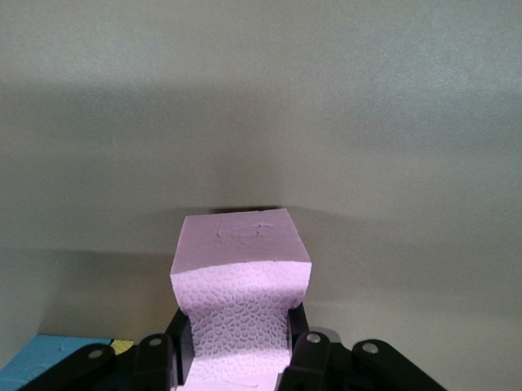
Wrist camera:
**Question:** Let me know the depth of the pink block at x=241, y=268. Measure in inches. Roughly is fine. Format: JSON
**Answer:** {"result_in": 5}

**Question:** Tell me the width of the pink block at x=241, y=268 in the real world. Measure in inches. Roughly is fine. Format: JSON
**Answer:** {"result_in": 2}

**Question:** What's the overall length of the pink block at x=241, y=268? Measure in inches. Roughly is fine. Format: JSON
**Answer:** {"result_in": 3}

